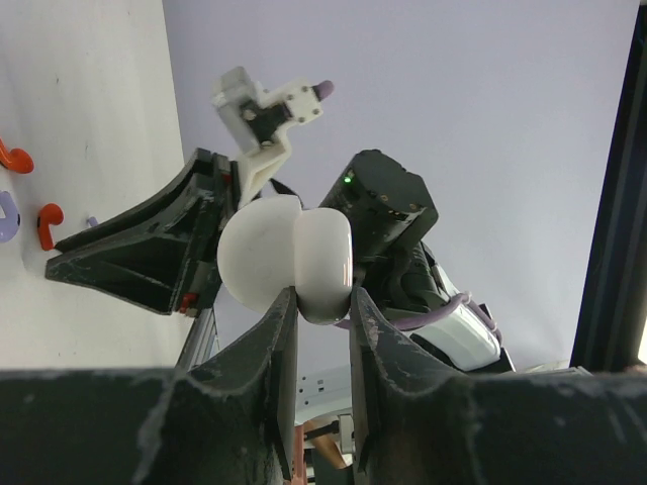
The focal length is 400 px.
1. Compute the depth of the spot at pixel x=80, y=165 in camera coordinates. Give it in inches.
12.8
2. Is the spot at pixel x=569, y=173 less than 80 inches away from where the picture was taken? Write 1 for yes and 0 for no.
1
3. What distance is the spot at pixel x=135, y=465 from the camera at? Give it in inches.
1.2
